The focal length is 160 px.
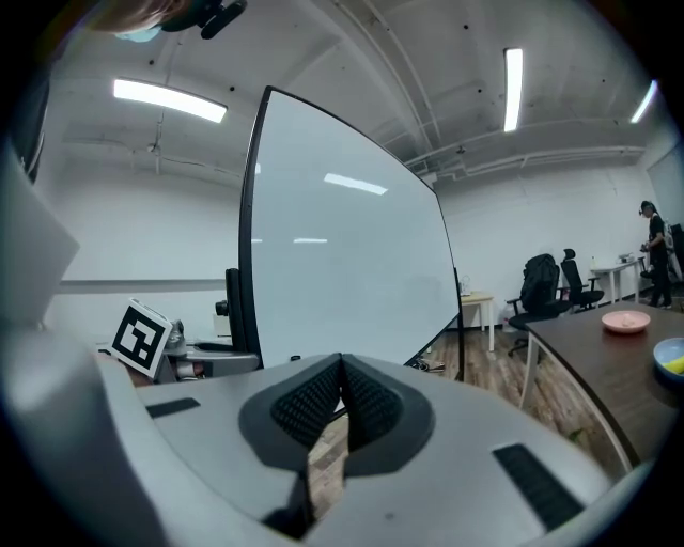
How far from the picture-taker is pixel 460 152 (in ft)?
5.785

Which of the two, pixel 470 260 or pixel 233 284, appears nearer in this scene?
pixel 233 284

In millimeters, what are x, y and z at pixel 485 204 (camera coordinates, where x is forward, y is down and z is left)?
(2369, -1317, -2713)

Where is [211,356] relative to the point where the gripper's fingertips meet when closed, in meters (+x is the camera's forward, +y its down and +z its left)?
(0.053, 0.055, 0.165)

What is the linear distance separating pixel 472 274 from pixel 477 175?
2000 millimetres

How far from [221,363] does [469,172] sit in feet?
12.195

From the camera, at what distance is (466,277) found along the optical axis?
7.763ft

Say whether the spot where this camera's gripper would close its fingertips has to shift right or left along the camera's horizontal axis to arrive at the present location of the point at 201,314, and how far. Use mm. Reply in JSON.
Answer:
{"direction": "left", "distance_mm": 2230}

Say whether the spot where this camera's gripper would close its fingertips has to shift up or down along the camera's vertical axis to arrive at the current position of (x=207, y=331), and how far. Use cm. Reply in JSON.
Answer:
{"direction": "down", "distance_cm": 89.0}

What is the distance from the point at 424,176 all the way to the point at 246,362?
336.9 centimetres

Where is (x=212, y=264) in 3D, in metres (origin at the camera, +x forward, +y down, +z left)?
(2.177, -0.139, 2.138)

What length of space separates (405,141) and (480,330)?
149.63 inches

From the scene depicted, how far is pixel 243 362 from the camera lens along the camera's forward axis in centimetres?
18.4

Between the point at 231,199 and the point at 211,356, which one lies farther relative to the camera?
the point at 231,199

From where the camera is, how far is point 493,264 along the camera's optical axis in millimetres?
2363

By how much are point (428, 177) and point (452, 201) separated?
780mm

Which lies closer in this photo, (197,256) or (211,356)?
(211,356)

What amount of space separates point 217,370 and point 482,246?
3668 mm

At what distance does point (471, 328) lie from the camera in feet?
8.374

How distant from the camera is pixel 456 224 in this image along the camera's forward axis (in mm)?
2765

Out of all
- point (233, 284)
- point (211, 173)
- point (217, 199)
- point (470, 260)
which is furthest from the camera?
point (470, 260)

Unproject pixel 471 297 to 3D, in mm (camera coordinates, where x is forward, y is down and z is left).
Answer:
(2047, 370, -1919)

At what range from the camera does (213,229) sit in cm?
216.1

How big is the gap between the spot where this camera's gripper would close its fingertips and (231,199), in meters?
3.302

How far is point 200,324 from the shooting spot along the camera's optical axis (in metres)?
1.963

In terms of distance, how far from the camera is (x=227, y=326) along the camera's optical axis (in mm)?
1570

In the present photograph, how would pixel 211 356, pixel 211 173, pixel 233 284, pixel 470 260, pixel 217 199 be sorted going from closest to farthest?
pixel 211 356, pixel 233 284, pixel 211 173, pixel 217 199, pixel 470 260
